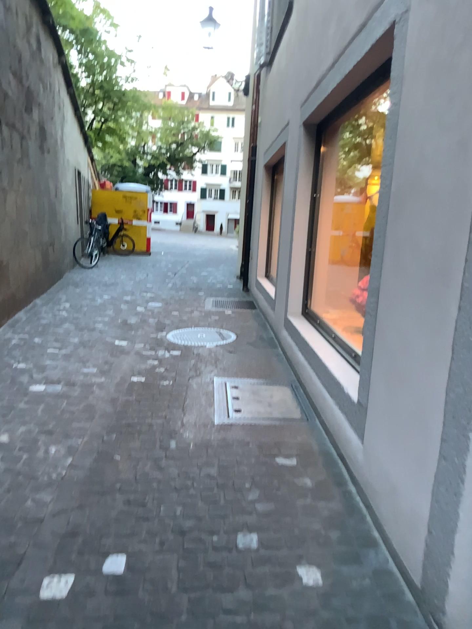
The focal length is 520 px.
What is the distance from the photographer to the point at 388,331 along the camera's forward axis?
2.09 m

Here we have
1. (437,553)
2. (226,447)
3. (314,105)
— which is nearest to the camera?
(437,553)

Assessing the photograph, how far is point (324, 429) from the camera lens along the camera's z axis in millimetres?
3094

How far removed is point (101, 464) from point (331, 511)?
115 centimetres

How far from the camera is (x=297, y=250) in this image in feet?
16.2

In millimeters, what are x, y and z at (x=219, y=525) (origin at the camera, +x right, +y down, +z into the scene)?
(-66, 883, 2111)

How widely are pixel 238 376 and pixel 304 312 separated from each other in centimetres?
113

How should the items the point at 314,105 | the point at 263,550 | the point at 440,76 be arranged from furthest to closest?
the point at 314,105, the point at 263,550, the point at 440,76

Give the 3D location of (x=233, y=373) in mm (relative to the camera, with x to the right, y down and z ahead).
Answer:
(-12, 522, 4137)

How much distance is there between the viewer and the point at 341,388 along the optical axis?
290 cm

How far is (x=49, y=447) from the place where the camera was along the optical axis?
277 cm

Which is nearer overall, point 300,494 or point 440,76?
point 440,76

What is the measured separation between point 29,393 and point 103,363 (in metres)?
0.82

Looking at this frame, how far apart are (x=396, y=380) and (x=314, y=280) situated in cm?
286

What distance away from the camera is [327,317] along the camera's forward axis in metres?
4.25

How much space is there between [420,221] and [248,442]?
159cm

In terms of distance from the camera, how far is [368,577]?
1823 mm

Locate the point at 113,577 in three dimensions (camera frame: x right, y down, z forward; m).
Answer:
(-0.42, 0.93, 1.80)

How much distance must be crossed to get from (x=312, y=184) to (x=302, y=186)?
18 centimetres

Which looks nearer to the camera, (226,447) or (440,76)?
(440,76)

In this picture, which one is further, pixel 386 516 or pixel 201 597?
pixel 386 516

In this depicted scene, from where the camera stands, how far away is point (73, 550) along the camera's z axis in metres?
1.95

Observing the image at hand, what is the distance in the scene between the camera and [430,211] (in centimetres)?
175
